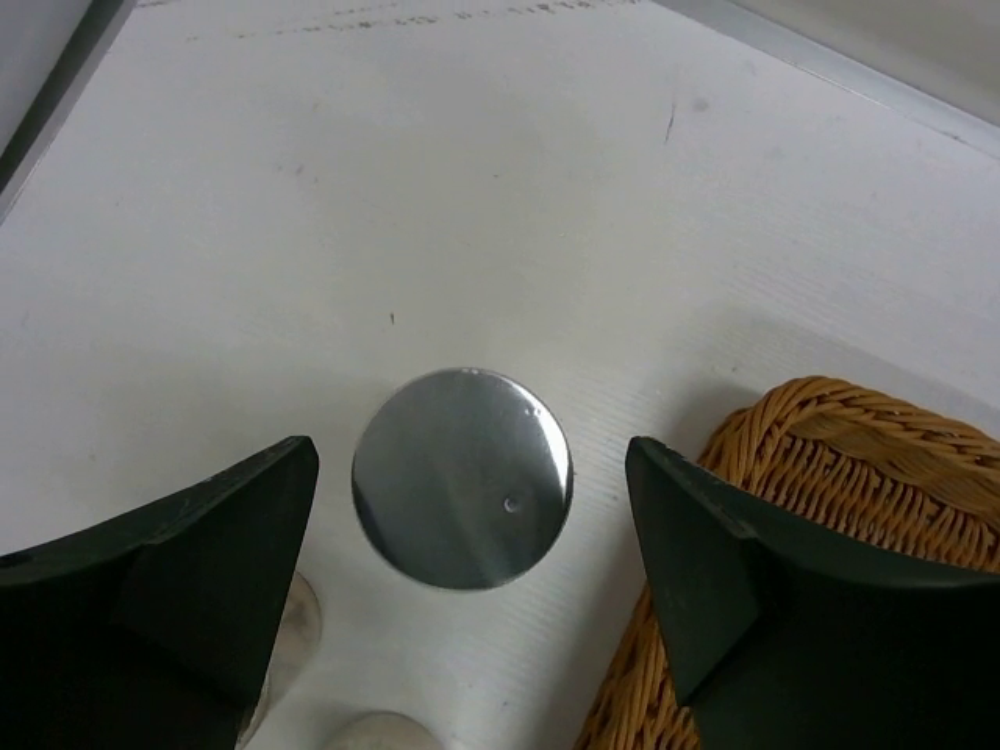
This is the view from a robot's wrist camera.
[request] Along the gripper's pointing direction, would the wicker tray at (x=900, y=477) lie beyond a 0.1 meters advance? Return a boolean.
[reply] false
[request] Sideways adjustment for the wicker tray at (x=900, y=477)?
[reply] 204 millimeters right
